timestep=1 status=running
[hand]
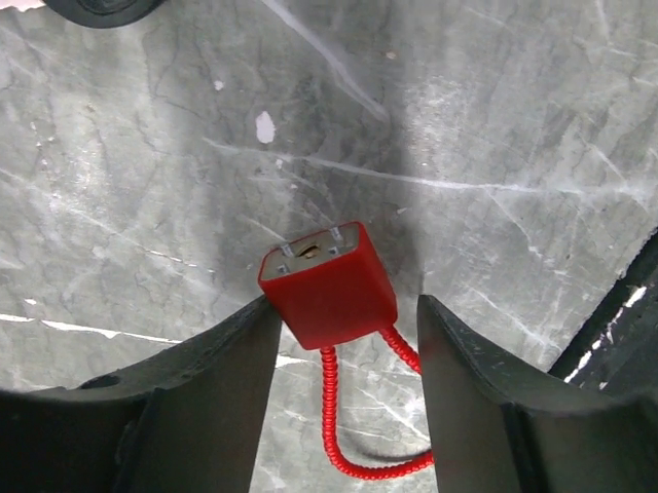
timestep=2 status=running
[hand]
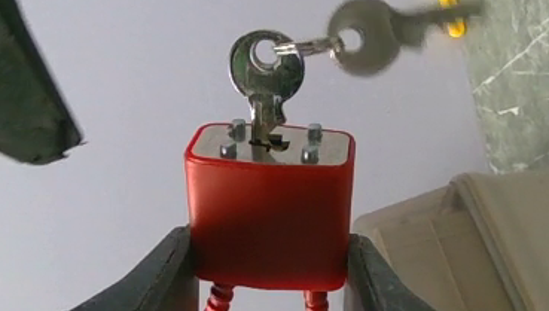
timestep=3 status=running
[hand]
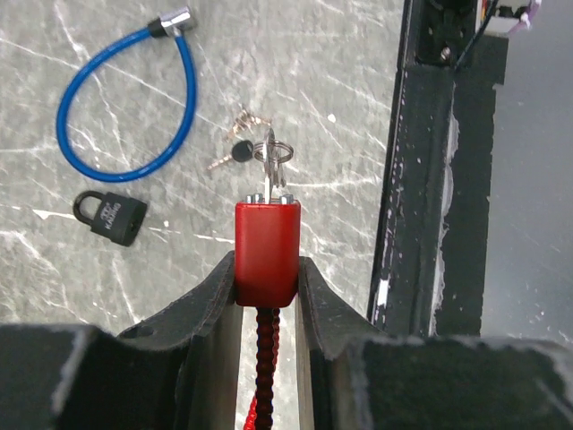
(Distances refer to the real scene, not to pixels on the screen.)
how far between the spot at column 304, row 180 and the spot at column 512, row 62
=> Taking depth into account, the spot at column 304, row 180 and the spot at column 512, row 62 are 30.3 cm apart.
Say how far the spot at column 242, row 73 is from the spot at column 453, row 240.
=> The real-world distance between the spot at column 242, row 73 and the spot at column 453, row 240 is approximately 33.8 cm.
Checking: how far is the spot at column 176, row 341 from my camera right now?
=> The estimated depth of the spot at column 176, row 341 from the camera is 6.9 cm.
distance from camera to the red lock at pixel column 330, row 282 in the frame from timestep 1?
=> Seen from the camera, the red lock at pixel column 330, row 282 in the frame from timestep 1 lies at a depth of 13.0 cm.
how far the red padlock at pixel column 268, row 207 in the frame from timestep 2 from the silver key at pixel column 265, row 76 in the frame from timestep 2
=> The silver key at pixel column 265, row 76 in the frame from timestep 2 lies at a distance from the red padlock at pixel column 268, row 207 in the frame from timestep 2 of about 2.6 cm.
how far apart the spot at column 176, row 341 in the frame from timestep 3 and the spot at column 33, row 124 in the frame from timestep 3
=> Measured in 3D, the distance from the spot at column 176, row 341 in the frame from timestep 3 to the spot at column 33, row 124 in the frame from timestep 3 is 56.6 cm.
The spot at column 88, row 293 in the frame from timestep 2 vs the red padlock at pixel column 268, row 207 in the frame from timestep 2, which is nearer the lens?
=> Between the spot at column 88, row 293 in the frame from timestep 2 and the red padlock at pixel column 268, row 207 in the frame from timestep 2, the one more in the foreground is the red padlock at pixel column 268, row 207 in the frame from timestep 2.
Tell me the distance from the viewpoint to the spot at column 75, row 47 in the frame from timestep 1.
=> The range from the camera to the spot at column 75, row 47 in the frame from timestep 1 is 10.9 cm.
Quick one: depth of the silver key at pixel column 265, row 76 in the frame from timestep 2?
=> The silver key at pixel column 265, row 76 in the frame from timestep 2 appears at a camera distance of 12.5 cm.
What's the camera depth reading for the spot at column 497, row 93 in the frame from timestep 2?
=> From where the picture was taken, the spot at column 497, row 93 in the frame from timestep 2 is about 68.0 cm away.
